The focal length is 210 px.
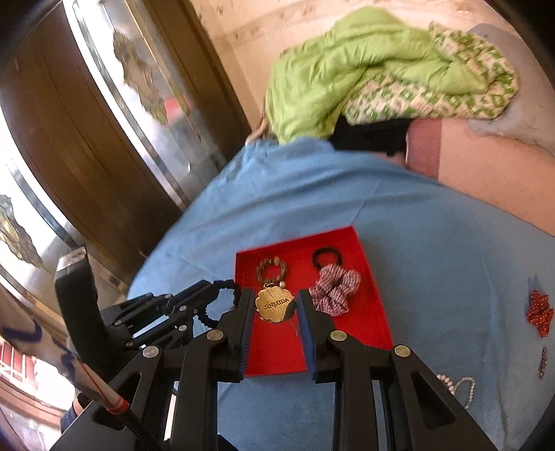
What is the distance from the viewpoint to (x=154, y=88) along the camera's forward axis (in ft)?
2.119

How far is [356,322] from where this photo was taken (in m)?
0.300

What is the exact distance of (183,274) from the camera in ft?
1.522

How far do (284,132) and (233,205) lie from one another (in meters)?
0.304

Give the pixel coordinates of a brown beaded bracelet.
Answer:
(271, 270)

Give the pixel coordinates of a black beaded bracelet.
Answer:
(222,302)

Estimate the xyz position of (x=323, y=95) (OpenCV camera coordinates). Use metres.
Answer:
(0.139, -0.404, 0.490)

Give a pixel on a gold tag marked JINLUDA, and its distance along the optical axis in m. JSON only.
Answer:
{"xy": [275, 305], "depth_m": 0.118}

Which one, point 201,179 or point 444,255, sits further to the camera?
point 201,179

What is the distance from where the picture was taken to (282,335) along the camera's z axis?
321 mm

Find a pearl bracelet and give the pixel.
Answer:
(451,387)

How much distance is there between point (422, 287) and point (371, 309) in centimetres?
10.3

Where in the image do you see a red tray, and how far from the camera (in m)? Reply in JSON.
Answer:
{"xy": [368, 312], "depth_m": 0.302}

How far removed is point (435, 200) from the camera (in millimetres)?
395

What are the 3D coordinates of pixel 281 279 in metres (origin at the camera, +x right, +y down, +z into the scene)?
(0.014, 0.072, 0.382)

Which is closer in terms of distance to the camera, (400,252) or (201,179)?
(400,252)

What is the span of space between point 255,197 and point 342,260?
290 mm

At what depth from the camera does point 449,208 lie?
0.366 meters

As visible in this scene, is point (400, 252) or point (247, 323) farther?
point (400, 252)

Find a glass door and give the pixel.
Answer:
(87,139)

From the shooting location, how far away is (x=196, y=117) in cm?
86.1

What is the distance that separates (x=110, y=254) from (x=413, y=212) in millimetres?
1114

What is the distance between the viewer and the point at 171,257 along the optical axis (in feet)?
1.682
